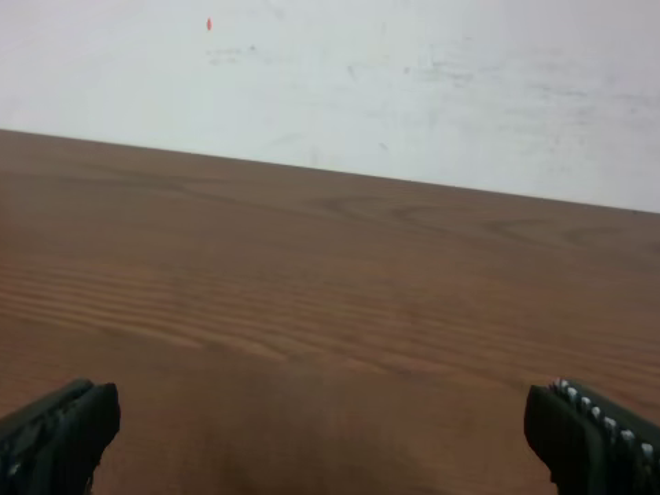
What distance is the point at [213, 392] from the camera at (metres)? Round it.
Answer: Estimated at 0.29 metres.
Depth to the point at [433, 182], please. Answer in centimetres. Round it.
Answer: Close to 60 centimetres.
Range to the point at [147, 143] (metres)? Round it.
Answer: Maybe 0.61 metres.
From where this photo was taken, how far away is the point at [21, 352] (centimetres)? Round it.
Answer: It's roughly 30 centimetres from the lens.
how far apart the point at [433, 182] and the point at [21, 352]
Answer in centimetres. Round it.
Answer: The distance is about 49 centimetres.
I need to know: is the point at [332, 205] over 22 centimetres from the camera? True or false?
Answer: true
